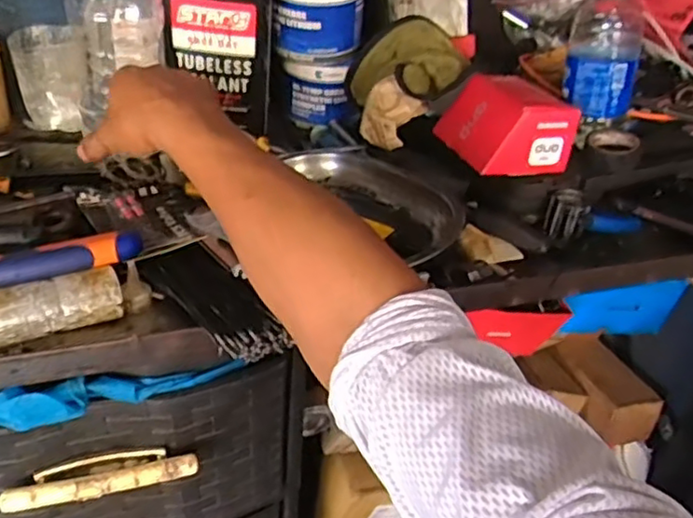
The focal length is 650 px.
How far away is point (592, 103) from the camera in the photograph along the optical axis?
0.611 meters

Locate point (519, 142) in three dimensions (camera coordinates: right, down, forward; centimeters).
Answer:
(14.8, -10.0, 56.1)

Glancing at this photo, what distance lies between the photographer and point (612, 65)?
0.592 meters

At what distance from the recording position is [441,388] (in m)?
0.298

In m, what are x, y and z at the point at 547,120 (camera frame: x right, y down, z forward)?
(0.170, -0.117, 0.555)

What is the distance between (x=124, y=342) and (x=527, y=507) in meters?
0.286

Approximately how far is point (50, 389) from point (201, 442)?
13.4cm

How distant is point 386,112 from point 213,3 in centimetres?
19.6

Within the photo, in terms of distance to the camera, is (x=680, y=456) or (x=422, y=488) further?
(x=680, y=456)

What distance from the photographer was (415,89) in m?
0.635

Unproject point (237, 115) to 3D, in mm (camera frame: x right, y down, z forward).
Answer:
(-116, -152, 688)

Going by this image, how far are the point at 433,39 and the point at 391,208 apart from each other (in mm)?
216

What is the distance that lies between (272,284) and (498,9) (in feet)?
1.859

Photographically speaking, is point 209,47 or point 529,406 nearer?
point 529,406

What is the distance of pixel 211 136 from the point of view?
444 mm

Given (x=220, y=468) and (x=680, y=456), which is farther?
(x=680, y=456)

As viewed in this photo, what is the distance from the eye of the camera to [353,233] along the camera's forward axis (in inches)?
14.74

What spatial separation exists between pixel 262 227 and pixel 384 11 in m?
0.421

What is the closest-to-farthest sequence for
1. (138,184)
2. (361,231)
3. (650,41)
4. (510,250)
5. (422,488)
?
(422,488) < (361,231) < (510,250) < (138,184) < (650,41)

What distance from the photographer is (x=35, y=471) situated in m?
0.484

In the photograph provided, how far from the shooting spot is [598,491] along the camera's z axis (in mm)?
247

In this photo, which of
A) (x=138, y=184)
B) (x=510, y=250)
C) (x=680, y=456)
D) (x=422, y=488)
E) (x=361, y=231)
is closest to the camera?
(x=422, y=488)

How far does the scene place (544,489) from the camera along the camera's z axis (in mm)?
259
